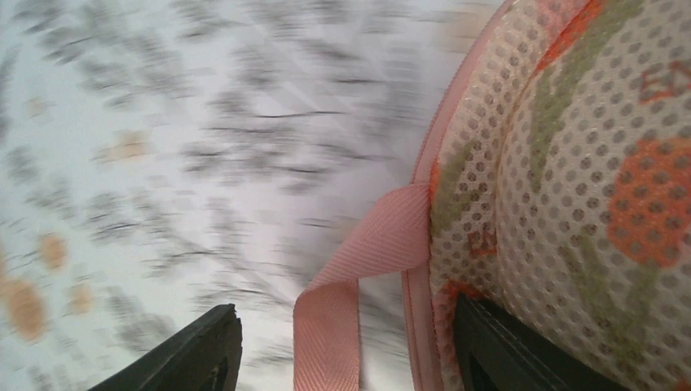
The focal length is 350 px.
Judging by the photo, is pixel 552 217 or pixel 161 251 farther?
pixel 161 251

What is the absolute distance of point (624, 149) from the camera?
0.068 m

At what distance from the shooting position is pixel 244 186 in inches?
4.78

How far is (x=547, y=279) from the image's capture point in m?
0.077

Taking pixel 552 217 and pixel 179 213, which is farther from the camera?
pixel 179 213

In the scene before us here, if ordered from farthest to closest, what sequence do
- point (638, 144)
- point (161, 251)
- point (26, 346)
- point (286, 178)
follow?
point (26, 346) > point (161, 251) > point (286, 178) > point (638, 144)

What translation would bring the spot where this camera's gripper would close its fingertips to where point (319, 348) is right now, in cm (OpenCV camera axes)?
(-1.1, 1.4, 1.6)

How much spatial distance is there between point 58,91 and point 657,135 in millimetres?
207

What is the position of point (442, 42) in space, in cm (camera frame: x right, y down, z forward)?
(2.6, -4.3, 9.6)

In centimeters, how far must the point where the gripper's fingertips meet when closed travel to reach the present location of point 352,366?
2.4

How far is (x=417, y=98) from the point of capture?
0.326 feet

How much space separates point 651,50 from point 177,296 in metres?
0.157

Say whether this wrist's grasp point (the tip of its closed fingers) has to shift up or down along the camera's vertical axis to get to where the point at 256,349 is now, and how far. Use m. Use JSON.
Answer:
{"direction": "down", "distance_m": 0.020}

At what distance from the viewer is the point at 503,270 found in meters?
0.085

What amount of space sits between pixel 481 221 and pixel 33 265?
0.200 m

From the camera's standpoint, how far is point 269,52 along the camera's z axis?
0.376 feet

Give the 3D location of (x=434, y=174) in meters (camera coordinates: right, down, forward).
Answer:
(0.022, -0.006, 0.088)

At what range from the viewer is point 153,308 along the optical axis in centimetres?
14.0

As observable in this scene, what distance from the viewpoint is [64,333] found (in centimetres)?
16.1

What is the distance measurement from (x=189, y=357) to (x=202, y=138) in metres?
0.081

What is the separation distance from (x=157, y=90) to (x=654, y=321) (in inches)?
6.25

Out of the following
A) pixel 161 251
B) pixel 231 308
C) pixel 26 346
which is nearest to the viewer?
pixel 231 308

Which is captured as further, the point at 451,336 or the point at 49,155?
the point at 49,155

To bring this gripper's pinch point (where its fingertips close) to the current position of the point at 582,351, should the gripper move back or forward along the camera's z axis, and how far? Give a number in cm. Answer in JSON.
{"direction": "back", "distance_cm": 2.3}

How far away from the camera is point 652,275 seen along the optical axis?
63mm

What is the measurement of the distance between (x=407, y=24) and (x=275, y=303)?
0.320ft

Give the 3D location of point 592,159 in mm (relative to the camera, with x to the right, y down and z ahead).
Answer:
(50, -8, 71)
